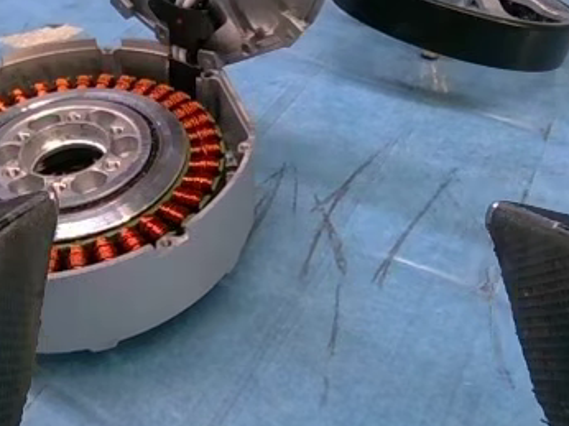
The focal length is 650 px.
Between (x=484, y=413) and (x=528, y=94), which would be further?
(x=528, y=94)

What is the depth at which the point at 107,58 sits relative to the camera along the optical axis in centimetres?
18.9

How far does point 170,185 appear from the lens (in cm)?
15.2

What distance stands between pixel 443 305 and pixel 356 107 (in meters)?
0.082

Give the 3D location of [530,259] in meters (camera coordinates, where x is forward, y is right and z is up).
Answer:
(0.097, 0.034, -0.006)

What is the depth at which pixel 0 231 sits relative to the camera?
7.8 centimetres

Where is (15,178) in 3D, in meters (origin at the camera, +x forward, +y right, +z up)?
(0.150, -0.065, 0.008)

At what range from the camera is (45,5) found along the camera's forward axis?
275 millimetres

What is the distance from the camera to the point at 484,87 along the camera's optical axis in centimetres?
23.0

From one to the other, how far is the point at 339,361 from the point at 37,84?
0.115 m

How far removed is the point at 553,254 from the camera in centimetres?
9.2

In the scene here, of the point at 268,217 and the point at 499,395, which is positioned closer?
the point at 499,395

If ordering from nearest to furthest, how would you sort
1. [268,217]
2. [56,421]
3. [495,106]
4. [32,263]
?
[32,263]
[56,421]
[268,217]
[495,106]

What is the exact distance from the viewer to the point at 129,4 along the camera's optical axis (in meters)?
0.183

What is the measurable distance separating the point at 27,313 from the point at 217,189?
75mm

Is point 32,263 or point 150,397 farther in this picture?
point 150,397

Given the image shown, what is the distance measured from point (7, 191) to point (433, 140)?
0.419ft

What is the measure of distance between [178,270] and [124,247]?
13 millimetres

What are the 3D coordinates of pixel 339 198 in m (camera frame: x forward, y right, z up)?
(0.188, 0.015, 0.004)

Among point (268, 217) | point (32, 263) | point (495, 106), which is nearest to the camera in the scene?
point (32, 263)

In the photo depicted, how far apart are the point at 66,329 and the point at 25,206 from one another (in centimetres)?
5.5

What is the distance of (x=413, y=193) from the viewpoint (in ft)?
0.624

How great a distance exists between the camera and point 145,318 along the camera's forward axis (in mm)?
142
